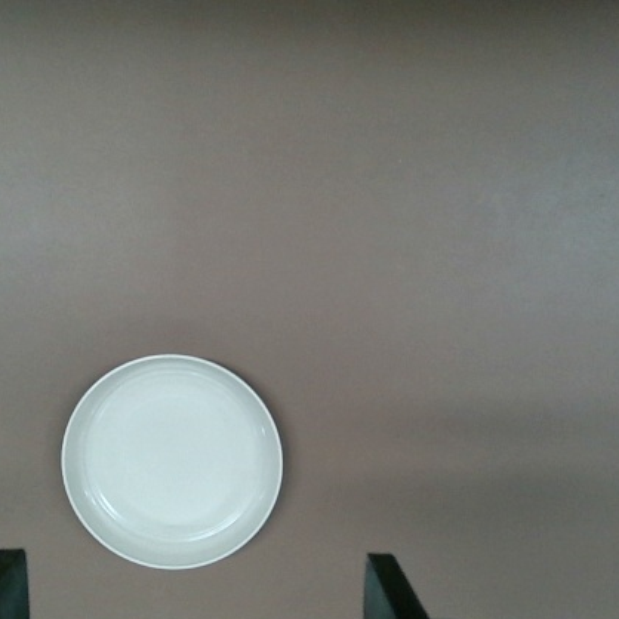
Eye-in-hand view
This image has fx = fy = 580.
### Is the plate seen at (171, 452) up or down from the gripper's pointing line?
down

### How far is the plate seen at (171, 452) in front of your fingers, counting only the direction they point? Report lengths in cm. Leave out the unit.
36.3

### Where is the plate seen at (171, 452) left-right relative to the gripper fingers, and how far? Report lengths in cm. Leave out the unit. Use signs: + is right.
-4.9

